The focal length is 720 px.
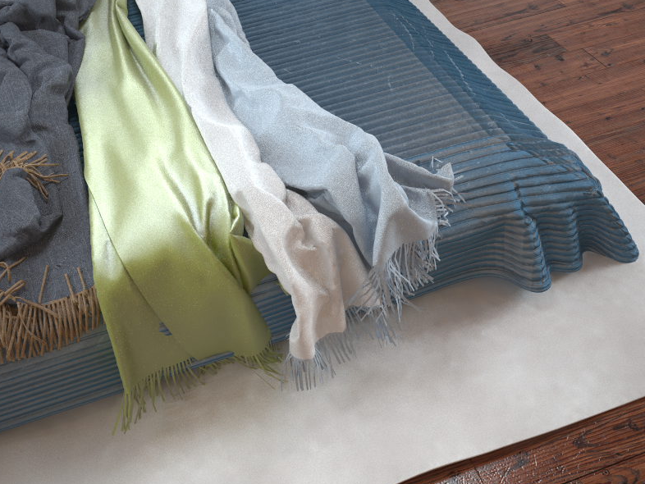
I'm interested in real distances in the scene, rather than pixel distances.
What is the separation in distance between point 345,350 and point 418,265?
24 cm

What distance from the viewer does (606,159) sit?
197cm

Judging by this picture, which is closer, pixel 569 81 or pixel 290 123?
pixel 290 123

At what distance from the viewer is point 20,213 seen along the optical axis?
1439mm

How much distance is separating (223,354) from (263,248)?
286mm

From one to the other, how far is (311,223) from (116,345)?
43cm

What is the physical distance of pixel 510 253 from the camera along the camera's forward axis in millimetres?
1606

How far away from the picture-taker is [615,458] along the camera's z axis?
1.43m

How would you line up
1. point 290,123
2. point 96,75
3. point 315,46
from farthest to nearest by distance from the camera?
point 315,46 > point 96,75 > point 290,123

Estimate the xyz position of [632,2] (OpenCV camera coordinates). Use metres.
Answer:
(1.13, -0.86, 2.53)

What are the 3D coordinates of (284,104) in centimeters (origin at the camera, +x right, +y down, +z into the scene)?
(-9, -31, 160)

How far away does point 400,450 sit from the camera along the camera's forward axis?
1441 mm

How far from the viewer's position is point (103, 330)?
4.70 feet

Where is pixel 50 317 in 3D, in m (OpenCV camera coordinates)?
(-0.52, 0.14, 1.39)

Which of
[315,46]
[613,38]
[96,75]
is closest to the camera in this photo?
[96,75]

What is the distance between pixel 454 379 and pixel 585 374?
0.85ft

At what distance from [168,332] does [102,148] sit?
17.5 inches

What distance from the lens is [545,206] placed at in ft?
5.19

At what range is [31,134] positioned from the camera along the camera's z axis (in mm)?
1623

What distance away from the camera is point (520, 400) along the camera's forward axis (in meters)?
1.48

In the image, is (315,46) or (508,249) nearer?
(508,249)

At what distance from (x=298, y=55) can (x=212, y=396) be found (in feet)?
2.99

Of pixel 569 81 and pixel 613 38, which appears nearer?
pixel 569 81
